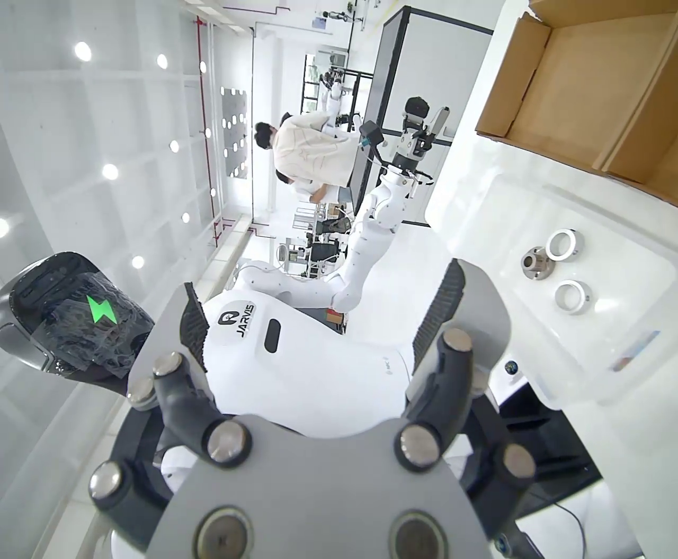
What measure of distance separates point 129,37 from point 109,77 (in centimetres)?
77.1

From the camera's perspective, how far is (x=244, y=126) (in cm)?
592.3

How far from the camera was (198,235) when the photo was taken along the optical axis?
5.857 m

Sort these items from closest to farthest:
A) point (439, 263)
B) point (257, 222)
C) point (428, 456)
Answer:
point (428, 456)
point (439, 263)
point (257, 222)

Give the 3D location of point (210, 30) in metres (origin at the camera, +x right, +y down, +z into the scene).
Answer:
(-2.270, -4.846, 4.818)

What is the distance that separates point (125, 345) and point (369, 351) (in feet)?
1.389

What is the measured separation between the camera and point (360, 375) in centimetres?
44.6

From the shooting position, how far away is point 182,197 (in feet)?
16.956

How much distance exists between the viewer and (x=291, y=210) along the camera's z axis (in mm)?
6631

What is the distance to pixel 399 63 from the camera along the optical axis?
81.2 cm

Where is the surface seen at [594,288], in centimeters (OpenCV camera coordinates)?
(36.6, 2.3, 31.5)

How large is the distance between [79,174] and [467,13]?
4.580m

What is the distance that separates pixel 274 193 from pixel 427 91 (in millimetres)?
6049

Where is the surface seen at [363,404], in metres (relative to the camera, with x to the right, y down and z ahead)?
(0.064, 0.219, 0.416)

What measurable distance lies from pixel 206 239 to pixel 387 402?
6.448 m

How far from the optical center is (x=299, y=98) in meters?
5.639

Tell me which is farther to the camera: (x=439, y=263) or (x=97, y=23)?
(x=97, y=23)

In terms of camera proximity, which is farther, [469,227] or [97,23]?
[97,23]

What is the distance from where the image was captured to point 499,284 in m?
0.488

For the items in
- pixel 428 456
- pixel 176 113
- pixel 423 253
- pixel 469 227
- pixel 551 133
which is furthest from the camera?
pixel 176 113

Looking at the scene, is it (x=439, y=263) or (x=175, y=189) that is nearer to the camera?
(x=439, y=263)

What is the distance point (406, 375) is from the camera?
1.553 ft

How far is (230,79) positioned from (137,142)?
9.178ft
